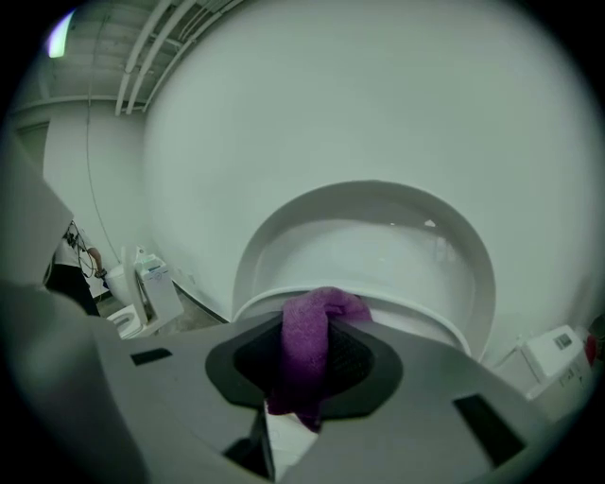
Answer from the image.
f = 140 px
Quick one: the cloth seen at x=307, y=350 nearer the lens than the raised lid seen at x=378, y=236? Yes.
depth from camera for pixel x=404, y=266
Measure in cm. Just the number. 15.5
Compared with pixel x=199, y=325, is pixel x=289, y=313 closer to the camera? Yes.
What's the depth to pixel x=222, y=322? Measure in cm. Just the number. 108.1
What's the camera's distance to pixel x=331, y=305? Measure in cm. Just the number. 9.7
Estimate how far from the lens pixel x=341, y=148 is. Measure in cm. Just the number. 37.5
Tell me the distance from the camera to pixel x=382, y=148. Measure in cm. Just the number. 32.5
